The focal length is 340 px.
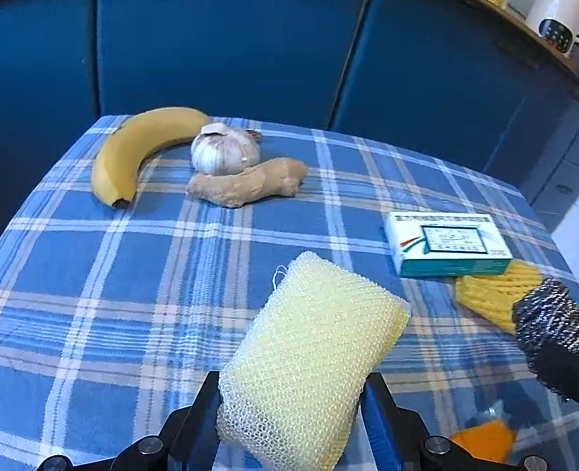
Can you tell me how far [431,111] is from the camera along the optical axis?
60.2cm

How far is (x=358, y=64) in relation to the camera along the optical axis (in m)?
0.499

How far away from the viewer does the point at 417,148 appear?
66.5 centimetres

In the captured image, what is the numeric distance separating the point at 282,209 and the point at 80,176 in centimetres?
17.6

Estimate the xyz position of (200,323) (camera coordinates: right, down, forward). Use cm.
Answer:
(-4.7, 4.5, 16.8)

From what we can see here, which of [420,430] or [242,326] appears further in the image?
[242,326]

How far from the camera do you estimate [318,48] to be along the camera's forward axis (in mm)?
465

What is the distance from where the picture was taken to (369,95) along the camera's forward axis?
54.7 centimetres

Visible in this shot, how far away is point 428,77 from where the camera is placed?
1.780 feet

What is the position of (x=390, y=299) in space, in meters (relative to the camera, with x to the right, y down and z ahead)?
(0.040, 0.025, 0.127)

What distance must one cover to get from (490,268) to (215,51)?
435 millimetres

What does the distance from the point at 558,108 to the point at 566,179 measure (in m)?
0.415

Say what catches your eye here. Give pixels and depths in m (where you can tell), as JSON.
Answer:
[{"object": "ginger root", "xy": [245, 184], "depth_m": 0.238}, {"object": "garlic bulb", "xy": [223, 148], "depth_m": 0.250}, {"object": "table", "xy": [32, 258], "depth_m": 0.178}, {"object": "pale yellow mesh sponge", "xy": [311, 351]}, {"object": "banana", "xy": [135, 151], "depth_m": 0.245}]

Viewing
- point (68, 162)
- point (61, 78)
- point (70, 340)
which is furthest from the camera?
point (61, 78)

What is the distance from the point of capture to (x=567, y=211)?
1.103 metres

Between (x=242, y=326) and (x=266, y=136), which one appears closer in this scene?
(x=242, y=326)

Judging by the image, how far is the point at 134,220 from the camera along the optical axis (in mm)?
217

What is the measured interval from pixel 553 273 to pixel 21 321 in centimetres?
45.0
